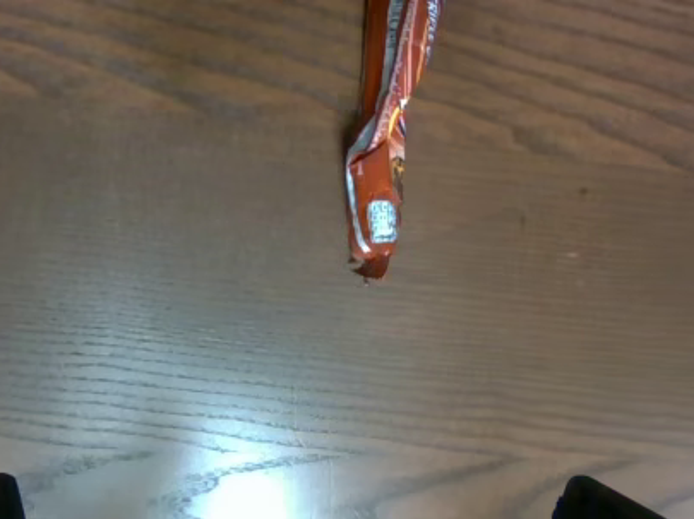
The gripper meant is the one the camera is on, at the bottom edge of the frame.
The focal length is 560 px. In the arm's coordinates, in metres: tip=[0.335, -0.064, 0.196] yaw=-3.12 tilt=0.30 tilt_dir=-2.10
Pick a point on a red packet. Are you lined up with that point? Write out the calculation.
Red packet: pixel (379, 185)
Spot straight below the gripper: (222, 295)
Error right in the picture ≈ 0.070 m
Error up in the picture ≈ 0.056 m
Picture right, in the arm's axes = (cos(yaw), sin(yaw)) = (cos(-3.12), sin(-3.12)) = (-1.000, -0.022)
Picture up, in the arm's axes = (-sin(yaw), cos(yaw)) = (0.022, -1.000)
Move = error right * picture right + error up * picture up = 0.070 * (-1.000, -0.022) + 0.056 * (0.022, -1.000) = (-0.069, -0.058) m
Target = tip + move = (0.335, -0.064) + (-0.069, -0.058) = (0.266, -0.122) m
Distance to move = sqrt((-0.069)^2 + (-0.058)^2) = 0.090 m
Lined up (within 0.02 m)? 0.090 >= 0.02, so no
